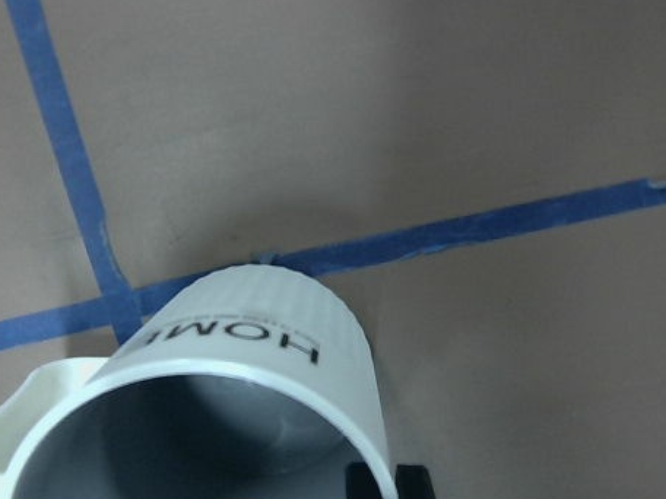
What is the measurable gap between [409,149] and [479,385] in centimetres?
8.4

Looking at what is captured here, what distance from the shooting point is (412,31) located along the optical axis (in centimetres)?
20.3

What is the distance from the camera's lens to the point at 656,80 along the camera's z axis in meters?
0.207

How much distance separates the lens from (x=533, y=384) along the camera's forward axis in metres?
0.230

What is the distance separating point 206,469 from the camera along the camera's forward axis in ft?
0.739

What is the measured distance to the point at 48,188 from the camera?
0.214 metres

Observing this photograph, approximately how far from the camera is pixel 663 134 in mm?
211

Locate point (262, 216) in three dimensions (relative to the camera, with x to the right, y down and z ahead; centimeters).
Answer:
(-2.3, -1.0, 21.6)

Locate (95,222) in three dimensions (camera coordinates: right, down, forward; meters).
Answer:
(-0.076, -0.009, 0.216)

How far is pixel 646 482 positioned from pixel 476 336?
0.277 ft

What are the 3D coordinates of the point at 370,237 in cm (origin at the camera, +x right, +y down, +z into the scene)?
(1.2, -0.4, 21.8)

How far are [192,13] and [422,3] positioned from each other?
68 millimetres

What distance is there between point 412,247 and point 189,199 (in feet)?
0.239

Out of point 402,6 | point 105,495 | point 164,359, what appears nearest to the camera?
point 164,359

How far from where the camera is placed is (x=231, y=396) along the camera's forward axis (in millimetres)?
227

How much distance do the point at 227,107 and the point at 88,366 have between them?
3.58 inches

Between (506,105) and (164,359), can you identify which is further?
(506,105)

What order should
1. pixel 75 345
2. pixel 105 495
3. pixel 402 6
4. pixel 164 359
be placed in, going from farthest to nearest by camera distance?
1. pixel 75 345
2. pixel 402 6
3. pixel 105 495
4. pixel 164 359

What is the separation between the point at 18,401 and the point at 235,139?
0.328 feet

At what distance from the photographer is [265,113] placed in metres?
0.209

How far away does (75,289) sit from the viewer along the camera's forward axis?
0.222 meters

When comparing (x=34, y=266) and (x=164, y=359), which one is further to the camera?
(x=34, y=266)
